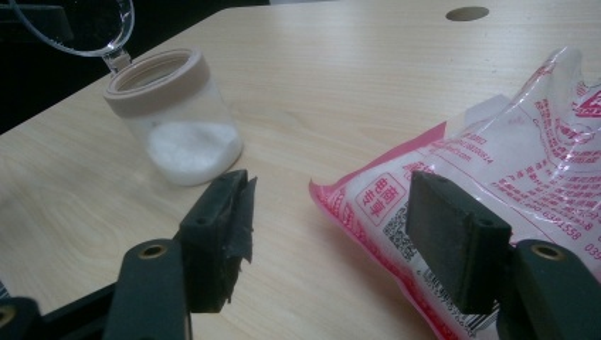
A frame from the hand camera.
(1) Would the left arm have the shorter reach to the jar, if arms stood at the photo's left and right edges?
Solution: yes
(2) Where should a robot be, left or right of the jar, to pull it away from the side edge of the picture it's nearest?
Solution: right
